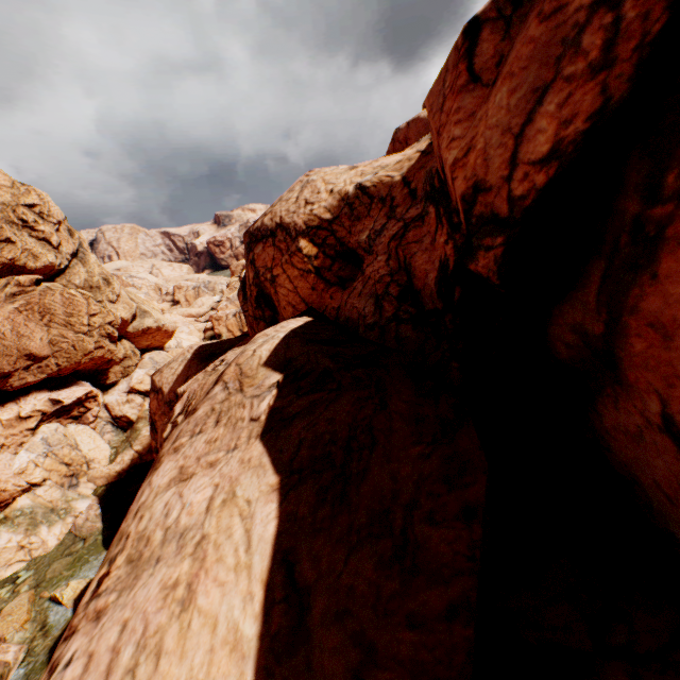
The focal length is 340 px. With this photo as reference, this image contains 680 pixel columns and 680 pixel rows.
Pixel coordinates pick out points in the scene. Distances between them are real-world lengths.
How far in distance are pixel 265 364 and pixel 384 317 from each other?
4.20 meters

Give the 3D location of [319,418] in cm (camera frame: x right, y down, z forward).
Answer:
(-48, 182, 791)

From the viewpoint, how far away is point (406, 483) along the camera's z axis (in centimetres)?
611

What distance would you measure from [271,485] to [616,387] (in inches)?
275

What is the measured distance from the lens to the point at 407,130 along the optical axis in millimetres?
23000

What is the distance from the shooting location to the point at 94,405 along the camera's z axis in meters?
38.6

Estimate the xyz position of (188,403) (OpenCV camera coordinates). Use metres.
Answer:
(-5.79, 2.42, 12.99)

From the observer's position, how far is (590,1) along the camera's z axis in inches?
187

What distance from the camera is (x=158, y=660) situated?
5211 millimetres

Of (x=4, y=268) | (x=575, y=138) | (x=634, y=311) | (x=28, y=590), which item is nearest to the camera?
(x=575, y=138)

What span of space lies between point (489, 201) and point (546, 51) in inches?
97.4

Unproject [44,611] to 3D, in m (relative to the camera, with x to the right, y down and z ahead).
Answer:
(-19.65, 18.03, 22.58)

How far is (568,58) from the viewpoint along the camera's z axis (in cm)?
517

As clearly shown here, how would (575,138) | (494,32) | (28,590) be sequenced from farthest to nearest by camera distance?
(28,590) > (494,32) > (575,138)

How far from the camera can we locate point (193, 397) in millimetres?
13117

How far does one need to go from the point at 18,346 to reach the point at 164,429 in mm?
29298

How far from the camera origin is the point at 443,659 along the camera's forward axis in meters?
4.78

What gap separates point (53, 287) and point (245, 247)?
30.0 meters

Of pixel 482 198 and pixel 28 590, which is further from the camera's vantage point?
pixel 28 590

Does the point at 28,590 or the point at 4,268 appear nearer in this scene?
the point at 28,590

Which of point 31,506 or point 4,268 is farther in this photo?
point 4,268

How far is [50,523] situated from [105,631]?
109ft

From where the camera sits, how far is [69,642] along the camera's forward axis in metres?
6.11
